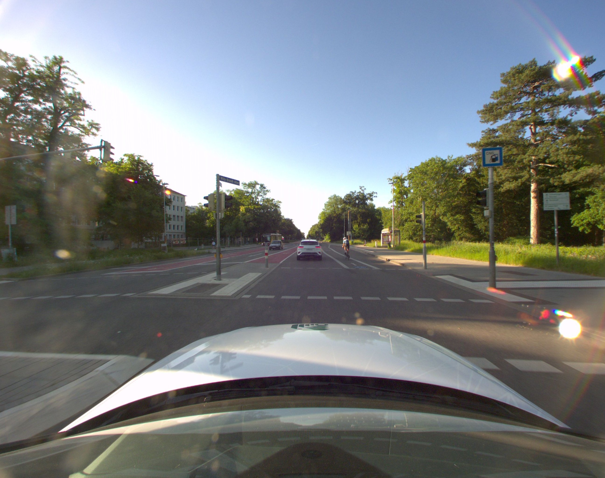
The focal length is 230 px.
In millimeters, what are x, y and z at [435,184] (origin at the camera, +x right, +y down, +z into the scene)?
(25891, -10593, 45447)

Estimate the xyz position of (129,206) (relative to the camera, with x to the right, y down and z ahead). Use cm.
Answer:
(-2145, -373, 2747)

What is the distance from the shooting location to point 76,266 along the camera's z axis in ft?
46.8

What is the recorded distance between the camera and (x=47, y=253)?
57.8 feet

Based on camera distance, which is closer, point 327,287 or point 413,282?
point 327,287

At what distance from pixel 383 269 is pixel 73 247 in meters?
24.6

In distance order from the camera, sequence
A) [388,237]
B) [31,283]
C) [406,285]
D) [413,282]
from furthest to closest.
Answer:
[388,237] → [31,283] → [413,282] → [406,285]

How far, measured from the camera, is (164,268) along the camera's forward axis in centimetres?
1357

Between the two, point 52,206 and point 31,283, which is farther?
point 52,206

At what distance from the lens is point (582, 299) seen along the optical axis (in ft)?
17.8

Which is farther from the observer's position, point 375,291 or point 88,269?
point 88,269

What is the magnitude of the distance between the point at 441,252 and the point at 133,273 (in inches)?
830

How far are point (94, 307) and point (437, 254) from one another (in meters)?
20.7

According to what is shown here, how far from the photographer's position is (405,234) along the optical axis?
139 ft

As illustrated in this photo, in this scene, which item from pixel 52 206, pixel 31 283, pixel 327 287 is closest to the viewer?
pixel 327 287

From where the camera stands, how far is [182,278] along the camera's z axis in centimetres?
888

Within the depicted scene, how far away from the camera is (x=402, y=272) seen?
10.5m

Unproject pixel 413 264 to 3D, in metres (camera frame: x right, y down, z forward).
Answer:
(6.01, 1.48, 12.82)

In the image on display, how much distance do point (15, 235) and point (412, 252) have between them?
32.3 metres

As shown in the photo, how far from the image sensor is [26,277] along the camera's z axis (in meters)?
11.6

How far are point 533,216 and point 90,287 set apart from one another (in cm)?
4832

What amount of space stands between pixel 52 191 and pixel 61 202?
93 centimetres

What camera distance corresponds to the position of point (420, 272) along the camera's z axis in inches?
411
